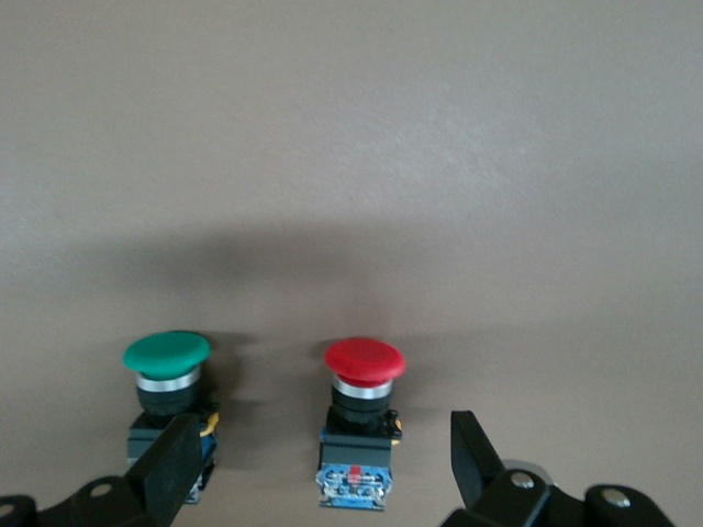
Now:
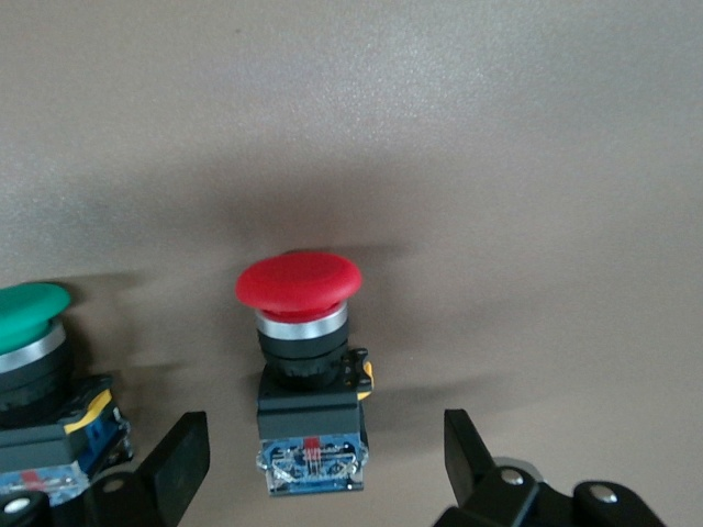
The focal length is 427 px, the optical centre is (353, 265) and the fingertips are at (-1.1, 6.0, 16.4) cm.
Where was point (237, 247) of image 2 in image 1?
[323, 327]
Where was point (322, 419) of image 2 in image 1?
[365, 454]
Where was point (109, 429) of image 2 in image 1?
[208, 442]
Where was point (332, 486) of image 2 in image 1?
[363, 505]
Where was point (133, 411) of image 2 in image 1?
[224, 431]
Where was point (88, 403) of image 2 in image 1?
[207, 419]
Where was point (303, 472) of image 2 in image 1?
[345, 491]
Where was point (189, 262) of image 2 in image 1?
[287, 333]
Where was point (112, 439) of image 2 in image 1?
[209, 450]
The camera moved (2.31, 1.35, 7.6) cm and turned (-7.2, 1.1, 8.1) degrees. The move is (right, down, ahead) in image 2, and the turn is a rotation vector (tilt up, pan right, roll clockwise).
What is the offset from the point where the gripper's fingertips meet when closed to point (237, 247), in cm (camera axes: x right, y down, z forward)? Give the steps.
Same point in image 1: (323, 327)
Lens distortion: small
Corrected for the turn = (323, 327) rotated by (7.2, -1.1, -8.1) degrees = (320, 277)
Shift in x = 320 - 237 = 83 px
Pixels from centre = 320 - 353 = -33 px
Depth = (focal length · move right - pixels from centre · move ahead) / shift = (427 · 2.31 - (-33) · 7.6) / 83 = (986.37 - (-250.8)) / 83 = 1237.17 / 83 = 14.9 cm
Right of the camera = (x - centre x) · depth / focal length = (237 - 353) · 14.9 / 427 = -4.0 cm
Down from the camera = (y - centre y) · depth / focal length = (247 - 265) · 14.9 / 427 = -0.6 cm
Offset = (right, down, depth) - fingertips = (-4.0, -0.6, 14.9) - (-1.1, 6.0, 16.4) = (-2.9, -6.6, -1.5) cm
Would the fingertips close on that exact spot? no
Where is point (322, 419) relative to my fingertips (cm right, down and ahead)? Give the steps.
Same point in image 1: (365, 454)
Lens distortion: small
Corrected for the turn = (365, 454) rotated by (7.2, -1.1, -8.1) degrees = (378, 390)
Shift in x = 378 - 322 = 56 px
Pixels from centre = 378 - 353 = 25 px
Depth = (focal length · move right - pixels from centre · move ahead) / shift = (427 · 2.31 - 25 · 7.6) / 56 = (986.37 - 190) / 56 = 796.37 / 56 = 14.2 cm
Right of the camera = (x - centre x) · depth / focal length = (322 - 353) · 14.2 / 427 = -1.0 cm
Down from the camera = (y - centre y) · depth / focal length = (419 - 265) · 14.2 / 427 = 5.1 cm
Offset = (right, down, depth) - fingertips = (-1.0, 5.1, 14.2) - (-1.1, 6.0, 16.4) = (0.1, -0.9, -2.2) cm
Would the fingertips close on that exact spot? maybe
